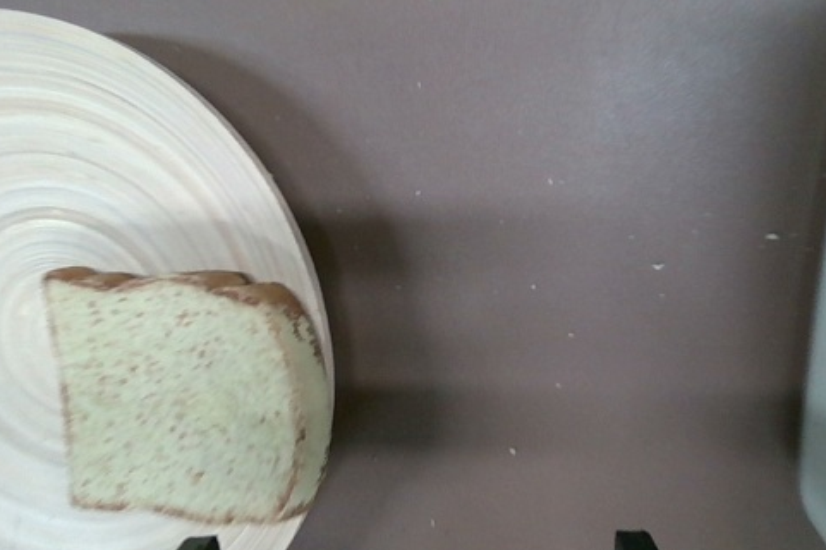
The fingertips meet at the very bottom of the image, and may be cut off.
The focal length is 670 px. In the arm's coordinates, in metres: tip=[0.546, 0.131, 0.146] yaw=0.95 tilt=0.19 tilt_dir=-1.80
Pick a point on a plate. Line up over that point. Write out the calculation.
Plate: at (59, 150)
Going straight down, the gripper lands at: (491, 372)
Error right in the picture ≈ -0.206 m
Error up in the picture ≈ 0.105 m
Picture right, in the arm's axes = (cos(yaw), sin(yaw)) = (cos(0.95), sin(0.95)) = (0.582, 0.813)
Picture up, in the arm's axes = (-sin(yaw), cos(yaw)) = (-0.813, 0.582)
Move = error right × picture right + error up × picture up = -0.206 × (0.582, 0.813) + 0.105 × (-0.813, 0.582) = (-0.205, -0.106) m
Target = tip + move = (0.546, 0.131) + (-0.205, -0.106) = (0.341, 0.025) m
Distance to move = √((-0.205)² + (-0.106)²) = 0.231 m
Lined up before the move (within 0.02 m)? 0.231 ≥ 0.02, so no
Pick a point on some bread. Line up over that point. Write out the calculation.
Bread: at (196, 403)
Going straight down, the gripper lands at: (491, 372)
Error right in the picture ≈ -0.126 m
Error up in the picture ≈ -0.006 m
Picture right, in the arm's axes = (cos(yaw), sin(yaw)) = (cos(0.95), sin(0.95)) = (0.582, 0.813)
Picture up, in the arm's axes = (-sin(yaw), cos(yaw)) = (-0.813, 0.582)
Move = error right × picture right + error up × picture up = -0.126 × (0.582, 0.813) + (-0.006) × (-0.813, 0.582) = (-0.068, -0.106) m
Target = tip + move = (0.546, 0.131) + (-0.068, -0.106) = (0.478, 0.025) m
Distance to move = √((-0.068)² + (-0.106)²) = 0.126 m
Lined up before the move (within 0.02 m)? 0.126 ≥ 0.02, so no
